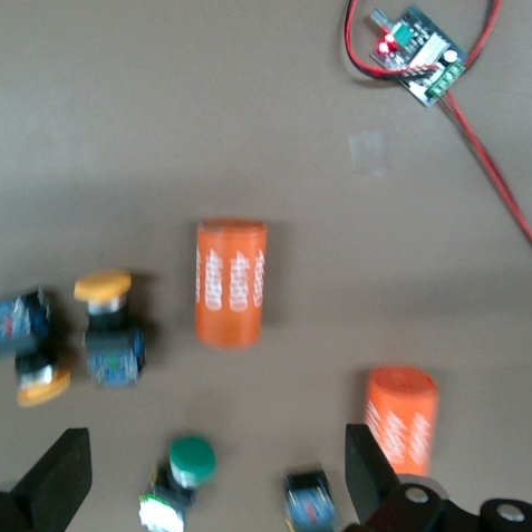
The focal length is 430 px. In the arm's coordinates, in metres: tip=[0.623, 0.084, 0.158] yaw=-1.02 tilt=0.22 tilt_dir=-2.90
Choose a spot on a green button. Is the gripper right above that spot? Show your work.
Green button: pixel (189, 467)
Going straight down, the gripper lands at: (245, 309)
Gap right in the picture ≈ -0.046 m
Gap up in the picture ≈ -0.130 m
Picture right, in the arm's axes = (cos(yaw), sin(yaw)) = (cos(-1.02), sin(-1.02)) = (0.523, -0.852)
Picture up, in the arm's axes = (-sin(yaw), cos(yaw)) = (0.852, 0.523)
Move = gap right × picture right + gap up × picture up = -0.046 × (0.523, -0.852) + (-0.130) × (0.852, 0.523) = (-0.135, -0.029) m
Goal = tip + move = (0.623, 0.084) + (-0.135, -0.029) = (0.488, 0.055) m
Length of the move = √((-0.135)² + (-0.029)²) = 0.138 m
Lined up (within 0.02 m)? 0.138 ≥ 0.02, so no
